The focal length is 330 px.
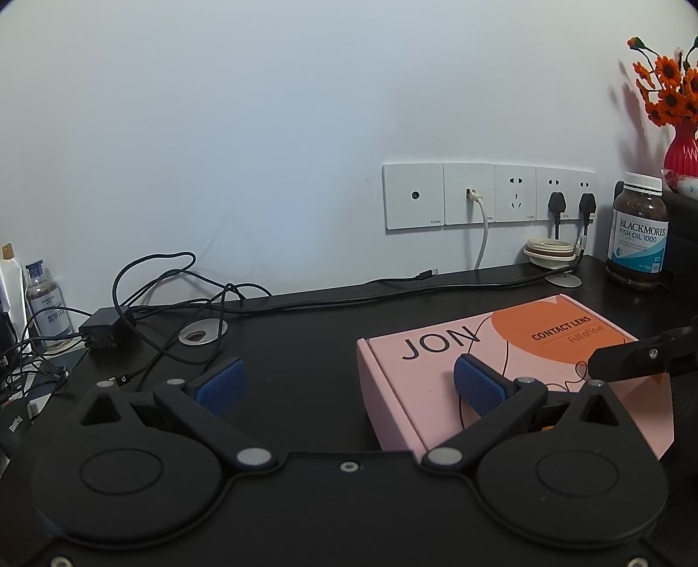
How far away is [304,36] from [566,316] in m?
0.439

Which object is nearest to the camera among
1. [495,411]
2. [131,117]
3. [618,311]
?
[495,411]

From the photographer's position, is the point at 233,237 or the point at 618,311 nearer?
the point at 618,311

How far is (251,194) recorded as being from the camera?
402mm

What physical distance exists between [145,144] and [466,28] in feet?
1.631

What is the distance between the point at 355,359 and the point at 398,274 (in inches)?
8.26

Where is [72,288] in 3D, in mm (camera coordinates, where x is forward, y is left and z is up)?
(393, 457, -7)

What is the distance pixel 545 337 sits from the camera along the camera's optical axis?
17.5cm

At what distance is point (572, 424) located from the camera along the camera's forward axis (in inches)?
2.43

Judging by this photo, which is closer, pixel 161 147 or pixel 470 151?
pixel 161 147

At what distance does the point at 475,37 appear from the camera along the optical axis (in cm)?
36.2

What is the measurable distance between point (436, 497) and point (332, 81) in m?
0.443

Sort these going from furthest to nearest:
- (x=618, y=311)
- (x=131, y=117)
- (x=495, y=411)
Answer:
1. (x=131, y=117)
2. (x=618, y=311)
3. (x=495, y=411)

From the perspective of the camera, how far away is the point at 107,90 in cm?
31.1

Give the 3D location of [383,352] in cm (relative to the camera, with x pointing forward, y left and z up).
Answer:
(18.4, -2.0, -3.9)

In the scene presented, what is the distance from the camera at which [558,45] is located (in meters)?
0.371

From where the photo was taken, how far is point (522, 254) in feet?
1.595

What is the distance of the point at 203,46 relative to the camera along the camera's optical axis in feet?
1.054

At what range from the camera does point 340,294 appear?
42.1 centimetres

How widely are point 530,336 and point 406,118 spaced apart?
34.0 cm

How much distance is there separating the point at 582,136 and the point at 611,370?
53.1cm

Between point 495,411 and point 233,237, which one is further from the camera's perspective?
point 233,237

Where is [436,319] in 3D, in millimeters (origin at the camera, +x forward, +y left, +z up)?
(337, -93, -38)
